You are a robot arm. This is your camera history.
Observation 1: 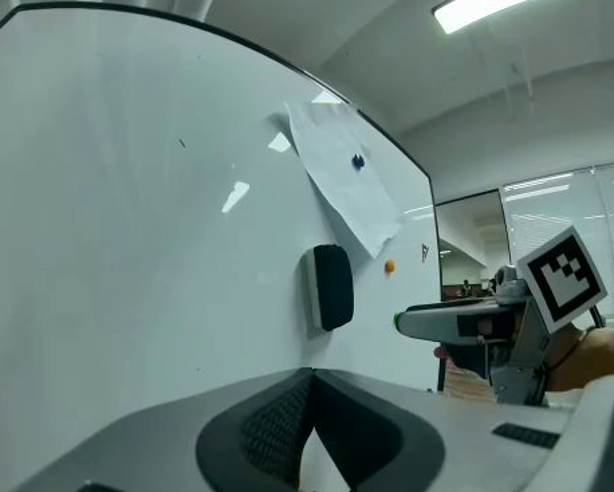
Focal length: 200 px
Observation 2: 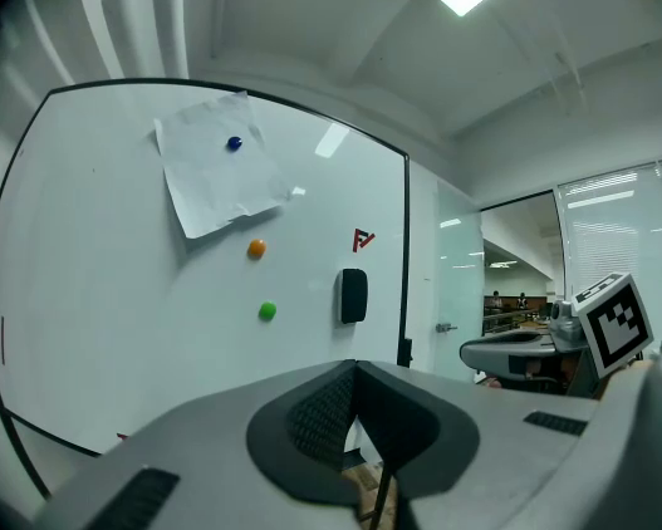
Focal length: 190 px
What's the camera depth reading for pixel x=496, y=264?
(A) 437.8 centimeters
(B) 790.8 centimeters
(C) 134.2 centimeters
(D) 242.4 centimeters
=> D
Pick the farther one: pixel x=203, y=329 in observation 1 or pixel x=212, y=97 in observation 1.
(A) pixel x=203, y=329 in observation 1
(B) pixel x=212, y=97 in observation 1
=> B
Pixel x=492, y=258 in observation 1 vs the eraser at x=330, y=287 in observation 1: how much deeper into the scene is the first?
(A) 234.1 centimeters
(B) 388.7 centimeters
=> A
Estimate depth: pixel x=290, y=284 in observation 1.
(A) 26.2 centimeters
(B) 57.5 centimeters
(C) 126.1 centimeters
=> A
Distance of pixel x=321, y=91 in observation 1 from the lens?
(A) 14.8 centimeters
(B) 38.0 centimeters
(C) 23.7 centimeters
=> B
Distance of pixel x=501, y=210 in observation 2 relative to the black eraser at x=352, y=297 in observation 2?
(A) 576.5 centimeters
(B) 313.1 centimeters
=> B
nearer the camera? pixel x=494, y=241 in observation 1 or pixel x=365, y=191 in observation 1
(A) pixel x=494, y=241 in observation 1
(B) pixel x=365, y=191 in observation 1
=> B
